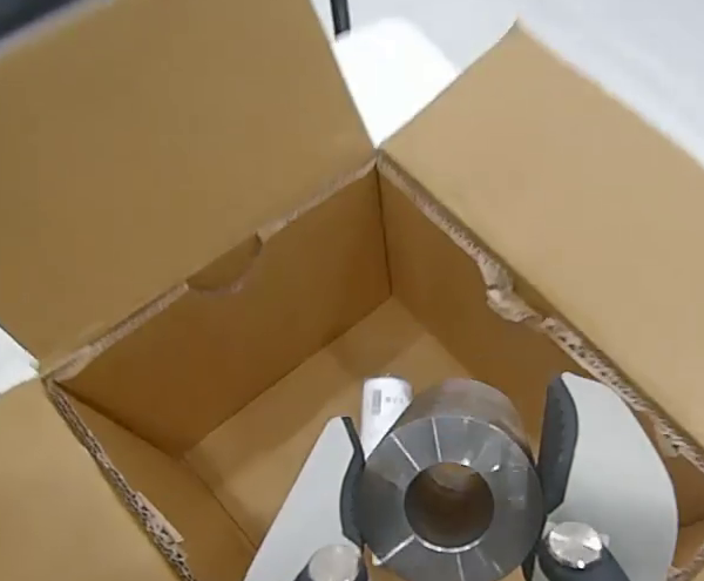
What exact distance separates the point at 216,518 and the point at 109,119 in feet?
0.799

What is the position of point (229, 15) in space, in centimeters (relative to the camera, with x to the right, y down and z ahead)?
(-6.1, -13.4, 32.7)

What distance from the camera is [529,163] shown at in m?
0.348

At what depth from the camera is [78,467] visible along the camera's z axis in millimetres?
294

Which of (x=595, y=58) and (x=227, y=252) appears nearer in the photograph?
(x=227, y=252)

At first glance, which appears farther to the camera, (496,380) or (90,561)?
(496,380)

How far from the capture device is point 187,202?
343mm

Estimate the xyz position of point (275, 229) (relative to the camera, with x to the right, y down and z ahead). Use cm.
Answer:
(-4.6, -3.2, 36.9)

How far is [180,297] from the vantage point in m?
0.354

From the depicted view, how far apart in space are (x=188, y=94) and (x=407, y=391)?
9.12 inches

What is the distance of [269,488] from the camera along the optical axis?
1.431 feet

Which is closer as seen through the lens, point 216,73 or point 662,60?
point 216,73

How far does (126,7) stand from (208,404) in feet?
0.826

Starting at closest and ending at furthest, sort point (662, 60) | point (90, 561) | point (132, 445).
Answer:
1. point (90, 561)
2. point (132, 445)
3. point (662, 60)

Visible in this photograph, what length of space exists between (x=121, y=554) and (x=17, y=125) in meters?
0.200

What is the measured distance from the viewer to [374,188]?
39.6 cm

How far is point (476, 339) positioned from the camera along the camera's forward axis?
1.339 ft

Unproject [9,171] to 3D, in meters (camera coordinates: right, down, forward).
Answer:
(-0.154, -0.051, 0.303)

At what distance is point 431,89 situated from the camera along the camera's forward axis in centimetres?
63.5

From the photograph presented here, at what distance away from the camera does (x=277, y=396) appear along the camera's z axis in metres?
0.472

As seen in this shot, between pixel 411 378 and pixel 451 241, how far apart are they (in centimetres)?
15.3

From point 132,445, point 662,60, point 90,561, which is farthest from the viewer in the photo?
point 662,60

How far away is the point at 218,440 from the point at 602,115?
36.1cm
